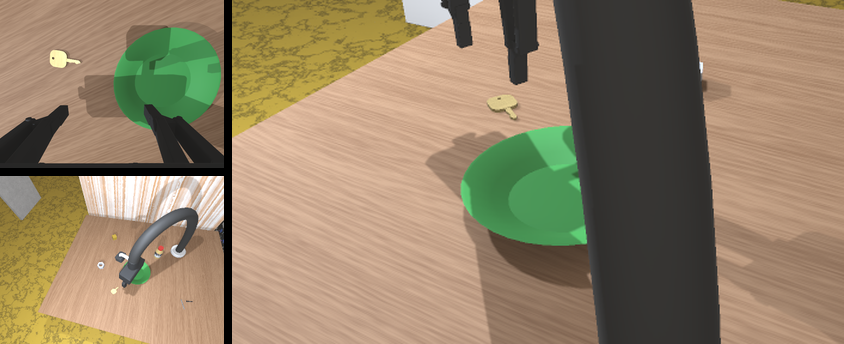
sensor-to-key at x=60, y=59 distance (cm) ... 22
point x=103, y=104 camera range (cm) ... 24
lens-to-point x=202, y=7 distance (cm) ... 20
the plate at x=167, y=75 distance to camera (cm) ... 22
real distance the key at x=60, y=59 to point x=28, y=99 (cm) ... 10
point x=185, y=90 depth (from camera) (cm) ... 23
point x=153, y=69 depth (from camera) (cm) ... 22
